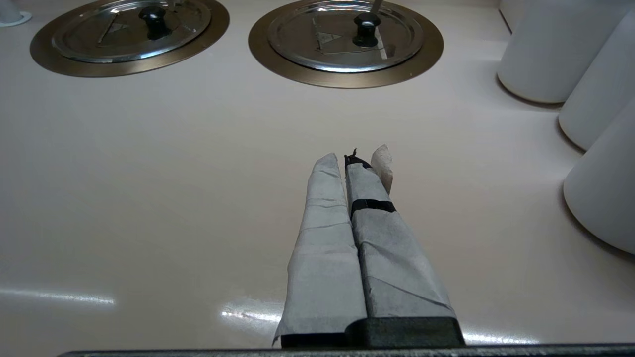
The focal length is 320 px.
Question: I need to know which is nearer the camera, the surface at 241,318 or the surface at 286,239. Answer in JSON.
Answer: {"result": "surface at 241,318"}

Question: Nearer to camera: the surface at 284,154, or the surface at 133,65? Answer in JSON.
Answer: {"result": "surface at 284,154"}

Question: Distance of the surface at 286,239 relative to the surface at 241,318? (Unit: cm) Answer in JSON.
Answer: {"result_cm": 7.2}

